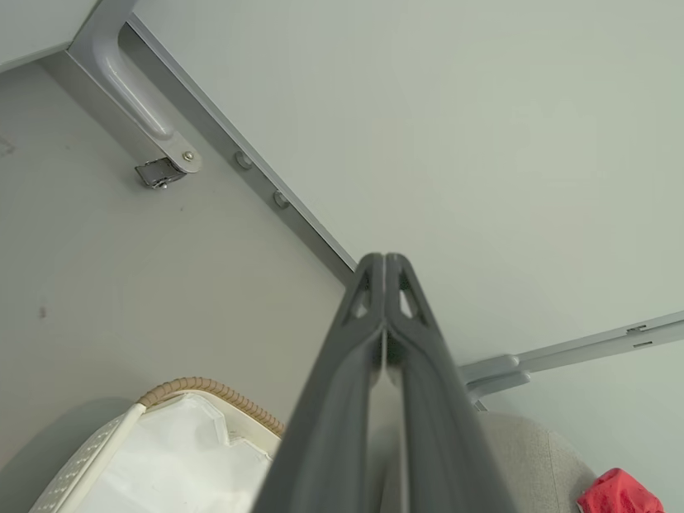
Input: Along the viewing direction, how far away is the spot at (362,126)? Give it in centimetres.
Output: 61.8 centimetres
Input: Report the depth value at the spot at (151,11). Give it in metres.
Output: 0.582 metres
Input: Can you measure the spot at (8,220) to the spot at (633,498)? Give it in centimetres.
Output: 84.9 centimetres
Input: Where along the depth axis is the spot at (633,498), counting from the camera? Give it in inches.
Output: 19.9 inches
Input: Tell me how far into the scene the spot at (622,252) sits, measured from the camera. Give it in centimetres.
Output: 65.0 centimetres
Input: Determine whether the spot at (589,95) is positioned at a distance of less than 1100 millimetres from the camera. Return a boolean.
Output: true
